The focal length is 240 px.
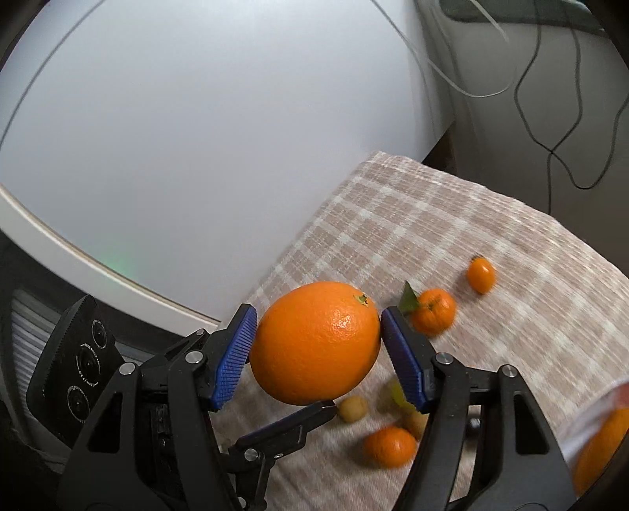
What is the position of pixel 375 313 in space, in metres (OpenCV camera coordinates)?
(0.030, 0.033, 0.116)

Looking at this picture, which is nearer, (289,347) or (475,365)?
(289,347)

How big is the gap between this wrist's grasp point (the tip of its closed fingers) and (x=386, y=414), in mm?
119

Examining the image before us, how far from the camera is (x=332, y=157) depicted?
315 mm

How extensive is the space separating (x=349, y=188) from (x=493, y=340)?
246 mm

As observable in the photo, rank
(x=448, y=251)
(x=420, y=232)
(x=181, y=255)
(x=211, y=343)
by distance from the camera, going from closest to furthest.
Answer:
(x=211, y=343) < (x=448, y=251) < (x=420, y=232) < (x=181, y=255)

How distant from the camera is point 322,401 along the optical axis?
10.0 centimetres

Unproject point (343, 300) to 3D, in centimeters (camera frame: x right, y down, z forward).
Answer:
(1.3, 2.5, 11.2)

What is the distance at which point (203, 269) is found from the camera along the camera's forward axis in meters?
0.28

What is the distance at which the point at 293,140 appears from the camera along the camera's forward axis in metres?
0.27

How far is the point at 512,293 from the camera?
151mm

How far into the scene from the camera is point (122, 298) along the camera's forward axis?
22.0 centimetres

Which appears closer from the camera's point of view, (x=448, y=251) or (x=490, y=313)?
(x=490, y=313)

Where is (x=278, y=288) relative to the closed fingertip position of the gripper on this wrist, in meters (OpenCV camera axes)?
(-0.046, 0.012, 0.157)

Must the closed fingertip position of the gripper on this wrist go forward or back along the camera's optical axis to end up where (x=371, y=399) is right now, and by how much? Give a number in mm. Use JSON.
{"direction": "forward", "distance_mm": 43}

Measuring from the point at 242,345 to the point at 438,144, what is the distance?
2.047ft

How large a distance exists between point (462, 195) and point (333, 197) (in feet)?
0.54

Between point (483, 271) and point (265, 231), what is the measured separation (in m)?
0.25

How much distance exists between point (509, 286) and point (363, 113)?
11.38 inches

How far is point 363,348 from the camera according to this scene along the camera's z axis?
103mm

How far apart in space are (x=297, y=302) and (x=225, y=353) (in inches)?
1.76

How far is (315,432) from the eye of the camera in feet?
0.58

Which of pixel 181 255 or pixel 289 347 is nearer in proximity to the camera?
pixel 289 347

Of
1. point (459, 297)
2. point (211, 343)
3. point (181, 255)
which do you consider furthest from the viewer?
point (181, 255)

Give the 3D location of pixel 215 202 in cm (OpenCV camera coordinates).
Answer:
(-11.4, -5.1, 25.4)

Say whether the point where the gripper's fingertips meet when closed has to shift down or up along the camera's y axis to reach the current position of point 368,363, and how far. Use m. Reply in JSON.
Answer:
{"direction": "down", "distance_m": 0.019}

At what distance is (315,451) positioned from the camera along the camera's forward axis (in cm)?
16.4
